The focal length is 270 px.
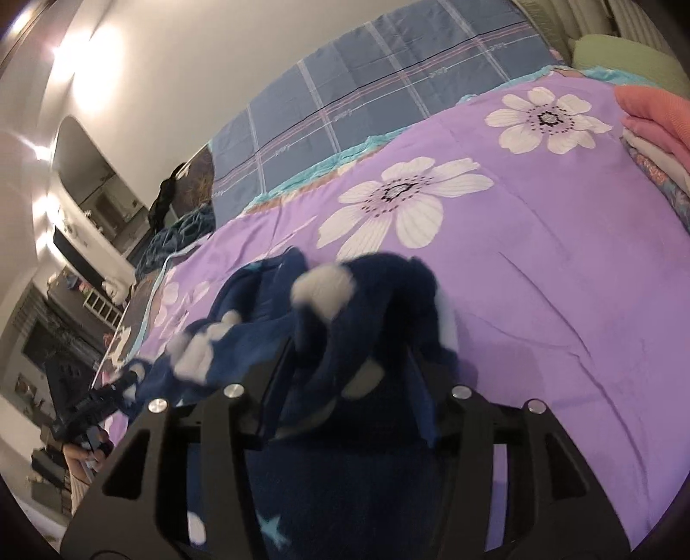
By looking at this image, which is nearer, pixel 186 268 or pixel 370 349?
pixel 370 349

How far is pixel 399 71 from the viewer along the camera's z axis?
68.5cm

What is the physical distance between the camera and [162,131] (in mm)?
1142

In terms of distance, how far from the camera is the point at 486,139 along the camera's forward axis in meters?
0.36

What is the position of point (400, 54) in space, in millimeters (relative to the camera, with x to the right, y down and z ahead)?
(188, -755, 664)

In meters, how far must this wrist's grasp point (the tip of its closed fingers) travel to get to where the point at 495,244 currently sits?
0.14

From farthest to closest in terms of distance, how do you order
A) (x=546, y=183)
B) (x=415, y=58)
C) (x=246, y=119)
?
(x=246, y=119), (x=415, y=58), (x=546, y=183)

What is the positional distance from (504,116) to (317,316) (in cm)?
50.0

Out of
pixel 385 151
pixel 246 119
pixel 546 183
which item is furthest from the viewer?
pixel 246 119

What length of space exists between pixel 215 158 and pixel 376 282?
4.028ft

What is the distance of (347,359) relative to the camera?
0.11 meters

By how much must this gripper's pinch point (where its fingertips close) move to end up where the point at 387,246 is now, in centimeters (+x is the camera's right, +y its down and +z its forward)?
(4.0, -6.3, 12.9)

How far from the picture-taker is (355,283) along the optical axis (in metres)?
0.12

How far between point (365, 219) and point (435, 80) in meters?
0.70

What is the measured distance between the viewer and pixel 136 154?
1269 mm

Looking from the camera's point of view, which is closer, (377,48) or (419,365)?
(419,365)

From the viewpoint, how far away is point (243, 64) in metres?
0.87

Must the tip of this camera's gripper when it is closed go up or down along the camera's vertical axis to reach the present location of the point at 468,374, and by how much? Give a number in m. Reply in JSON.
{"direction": "down", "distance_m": 0.022}

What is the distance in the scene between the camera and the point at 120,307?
7.843 feet

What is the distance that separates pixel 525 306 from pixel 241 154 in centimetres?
111.5

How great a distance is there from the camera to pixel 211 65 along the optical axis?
0.88 m

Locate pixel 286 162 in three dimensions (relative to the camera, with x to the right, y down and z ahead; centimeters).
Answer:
(-21.1, -39.5, 87.0)

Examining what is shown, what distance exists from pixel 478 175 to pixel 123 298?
3627mm

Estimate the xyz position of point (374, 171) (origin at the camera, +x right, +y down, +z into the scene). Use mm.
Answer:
(51, -184, 451)

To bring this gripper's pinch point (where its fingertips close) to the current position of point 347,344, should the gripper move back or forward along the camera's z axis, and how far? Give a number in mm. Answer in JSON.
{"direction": "back", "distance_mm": 23}

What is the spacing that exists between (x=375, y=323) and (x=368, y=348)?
0.01 metres

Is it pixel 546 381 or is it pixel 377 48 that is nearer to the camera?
pixel 546 381
